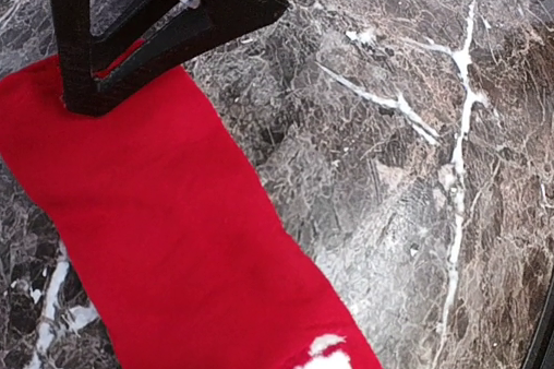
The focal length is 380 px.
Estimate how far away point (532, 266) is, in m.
0.163
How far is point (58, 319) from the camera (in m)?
0.136
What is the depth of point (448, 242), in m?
0.159
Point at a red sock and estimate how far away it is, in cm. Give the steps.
Location: (231, 332)
Edges: (111, 339), (281, 226)
Size in the image = √((281 - 111)² + (339 - 226)²) = 204 px
Real size ≈ 7.5 cm
Depth = focal length × real size / size in the image = 380 × 7.5 / 204 = 14.0 cm
